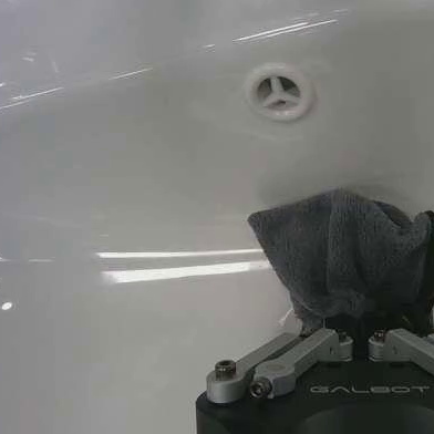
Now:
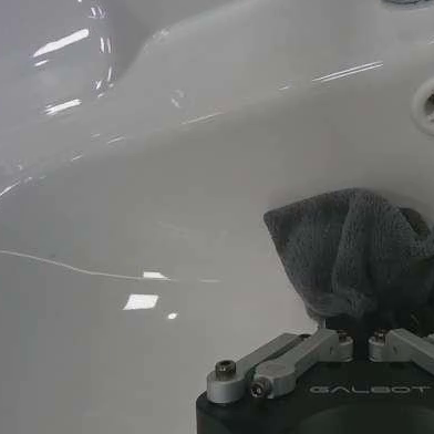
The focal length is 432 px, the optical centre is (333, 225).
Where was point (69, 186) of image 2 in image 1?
out of view
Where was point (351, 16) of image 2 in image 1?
out of view
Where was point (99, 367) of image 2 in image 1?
out of view
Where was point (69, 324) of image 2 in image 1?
out of view
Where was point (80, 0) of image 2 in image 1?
out of view
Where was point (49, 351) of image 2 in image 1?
out of view
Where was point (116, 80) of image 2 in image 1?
out of view
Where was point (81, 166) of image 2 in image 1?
out of view
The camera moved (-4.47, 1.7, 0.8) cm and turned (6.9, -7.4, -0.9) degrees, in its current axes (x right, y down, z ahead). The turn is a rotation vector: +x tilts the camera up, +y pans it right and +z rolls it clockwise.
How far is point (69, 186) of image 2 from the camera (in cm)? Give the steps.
Same point in image 1: out of view, so can't triangulate
Depth by eye ~ 25.4 cm
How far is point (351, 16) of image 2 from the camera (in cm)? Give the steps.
Same point in image 1: out of view, so can't triangulate
Depth by eye ~ 20.4 cm
